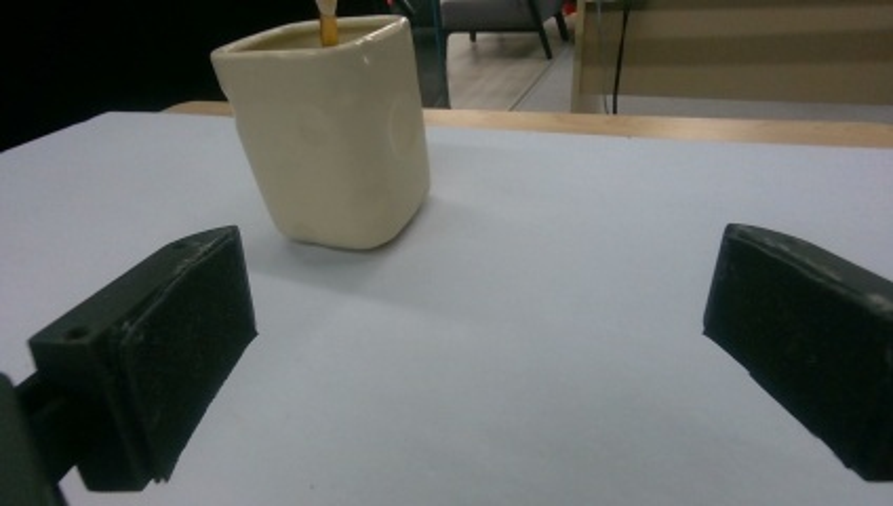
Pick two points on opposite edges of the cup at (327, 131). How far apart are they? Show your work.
Physical size ≈ 9.7 cm
Edges: (249, 160), (419, 97)
Apparent size = √((419 − 249)² + (160 − 97)²) = 181 px
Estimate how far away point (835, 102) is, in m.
1.227
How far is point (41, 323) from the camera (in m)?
0.242
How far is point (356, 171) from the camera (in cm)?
22.4
